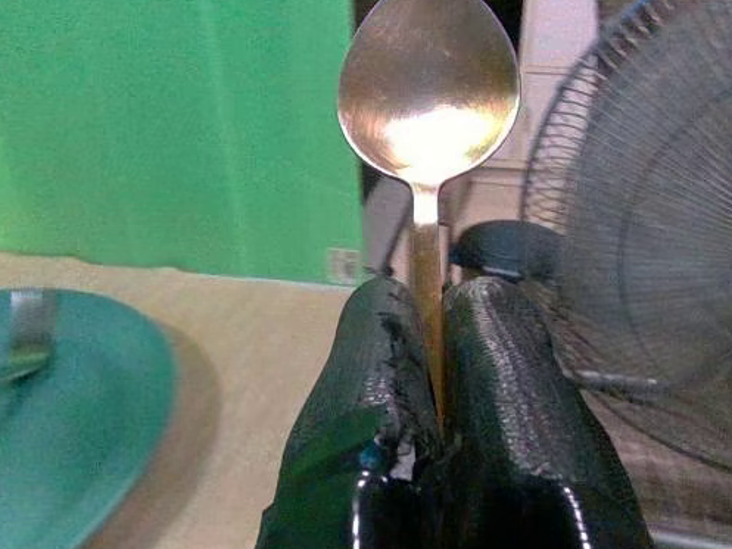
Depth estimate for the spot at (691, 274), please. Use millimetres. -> 453 mm
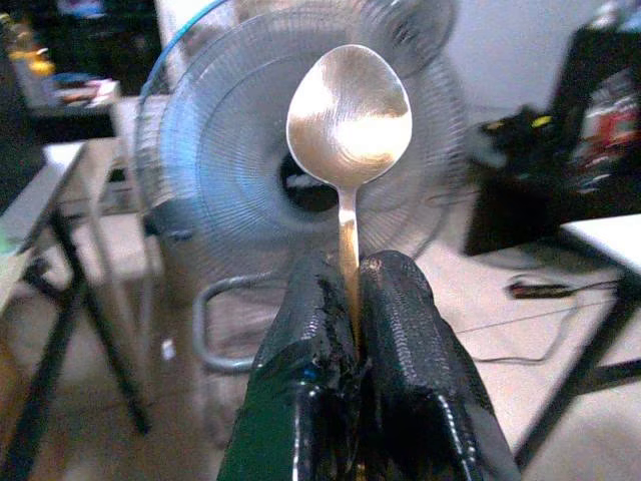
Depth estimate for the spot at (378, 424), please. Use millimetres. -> 64 mm
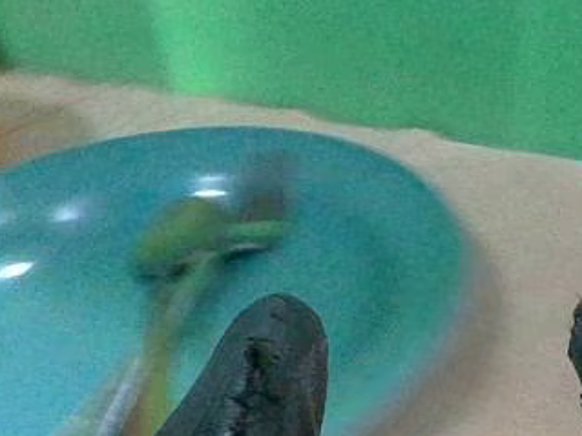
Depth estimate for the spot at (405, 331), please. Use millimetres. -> 222 mm
